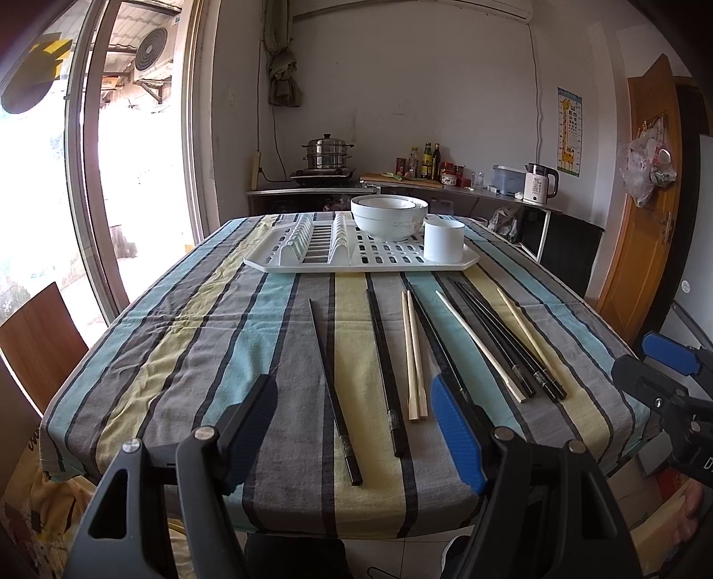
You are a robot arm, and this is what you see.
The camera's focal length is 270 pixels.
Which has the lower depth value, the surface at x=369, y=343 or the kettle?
surface at x=369, y=343
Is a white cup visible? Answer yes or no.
Yes.
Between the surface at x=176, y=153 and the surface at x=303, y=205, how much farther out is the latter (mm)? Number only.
563
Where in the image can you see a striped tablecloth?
x=187, y=352
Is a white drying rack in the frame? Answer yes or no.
Yes.
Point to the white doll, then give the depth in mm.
Not in this picture.
